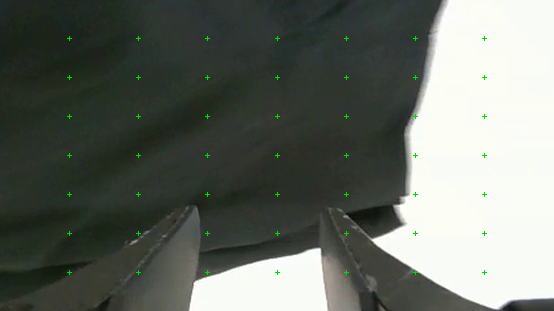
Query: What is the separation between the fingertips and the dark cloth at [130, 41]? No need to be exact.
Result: 0.10 m
